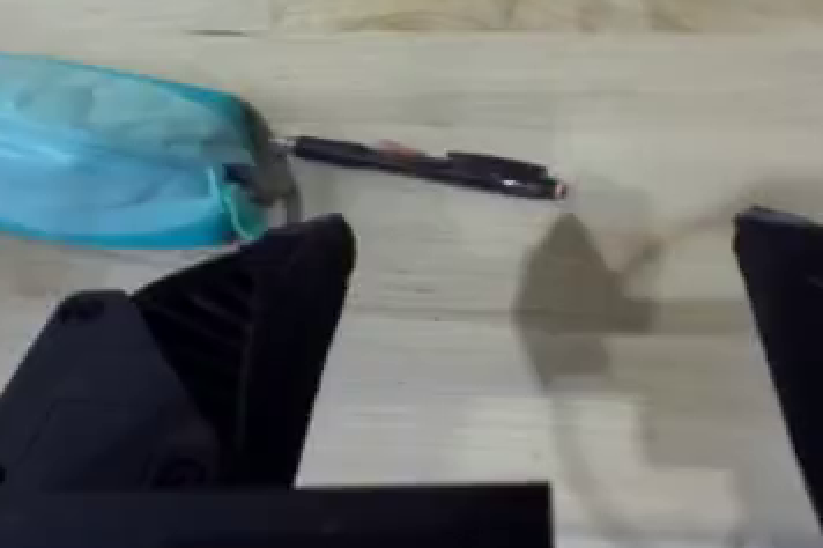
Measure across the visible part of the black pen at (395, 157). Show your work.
Actual size ≈ 14.1 cm
Opposite edges: (281, 138), (566, 186)
Size in the image = √((566 - 281)² + (186 - 138)²) = 289 px
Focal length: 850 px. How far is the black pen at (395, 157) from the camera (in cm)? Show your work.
Distance from the camera = focal length · actual size / size in the image = 850 · 14.1 / 289 = 41.5 cm
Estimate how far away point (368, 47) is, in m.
0.408
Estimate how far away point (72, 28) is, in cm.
43.7
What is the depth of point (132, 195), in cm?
37.0
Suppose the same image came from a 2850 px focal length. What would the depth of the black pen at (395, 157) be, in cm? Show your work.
Distance from the camera = focal length · actual size / size in the image = 2850 · 14.1 / 289 = 139.0 cm
